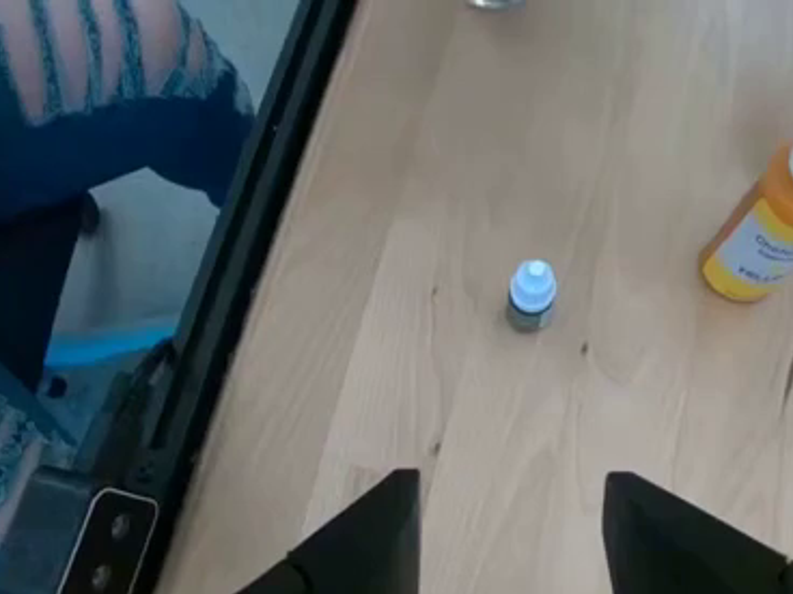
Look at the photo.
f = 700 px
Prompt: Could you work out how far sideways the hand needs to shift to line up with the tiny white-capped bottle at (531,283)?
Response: right: 0.7 inches

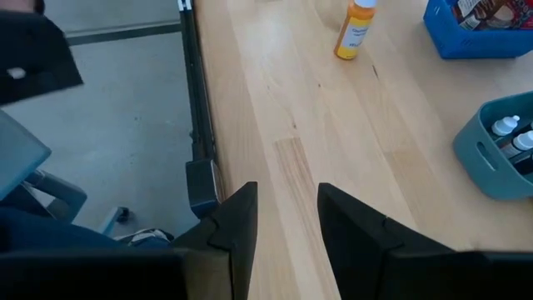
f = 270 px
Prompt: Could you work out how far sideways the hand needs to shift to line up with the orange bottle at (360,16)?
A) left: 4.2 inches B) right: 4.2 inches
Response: B) right: 4.2 inches

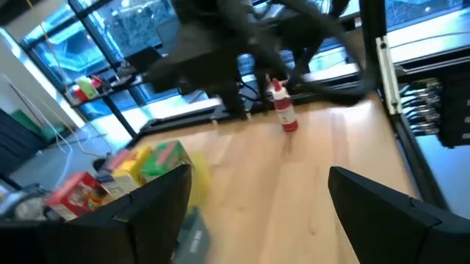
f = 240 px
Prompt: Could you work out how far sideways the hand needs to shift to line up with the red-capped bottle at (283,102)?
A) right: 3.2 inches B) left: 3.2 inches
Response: A) right: 3.2 inches

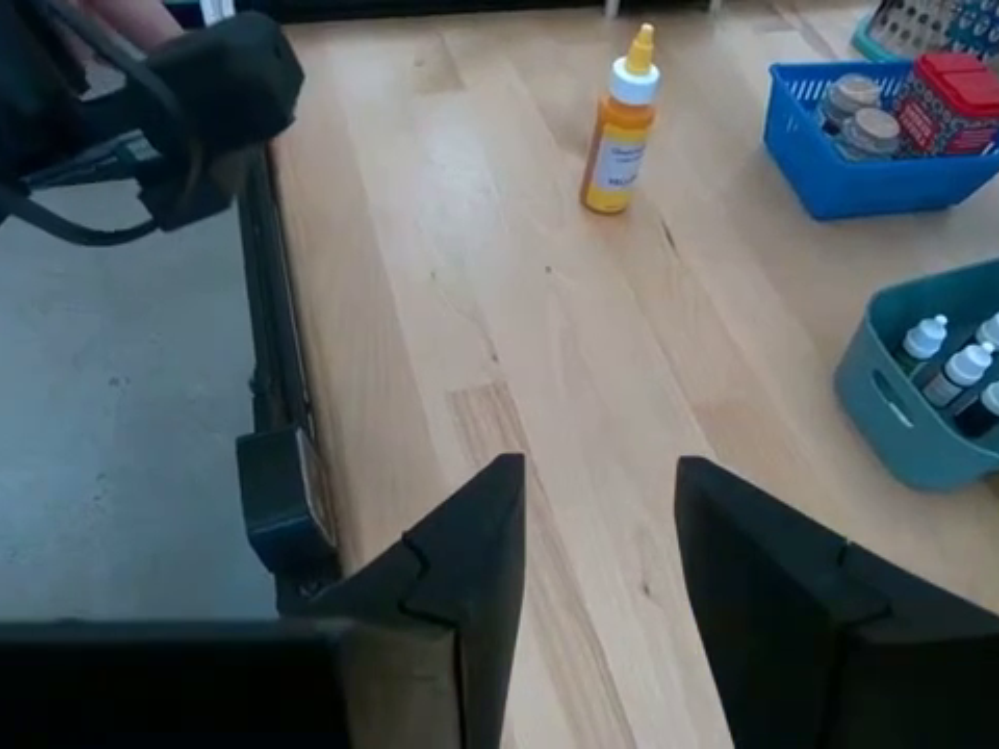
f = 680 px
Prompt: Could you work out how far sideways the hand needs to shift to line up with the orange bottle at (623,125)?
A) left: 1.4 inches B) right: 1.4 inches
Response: B) right: 1.4 inches

